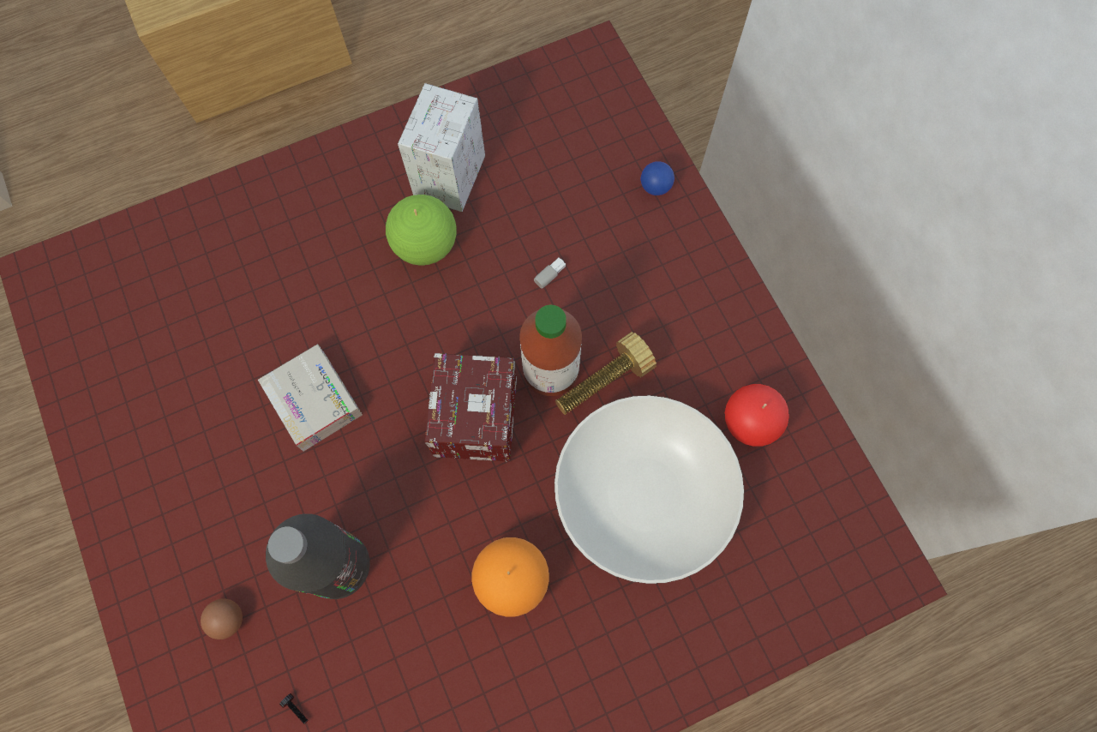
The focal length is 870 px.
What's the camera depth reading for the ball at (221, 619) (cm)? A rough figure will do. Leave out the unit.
87
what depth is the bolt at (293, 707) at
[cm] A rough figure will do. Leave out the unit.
87
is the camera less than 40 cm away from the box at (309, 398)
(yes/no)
No
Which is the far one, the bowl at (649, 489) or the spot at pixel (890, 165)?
spot at pixel (890, 165)
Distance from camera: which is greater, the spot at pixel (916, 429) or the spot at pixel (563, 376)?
spot at pixel (916, 429)
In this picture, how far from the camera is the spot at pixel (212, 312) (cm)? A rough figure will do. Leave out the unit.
101
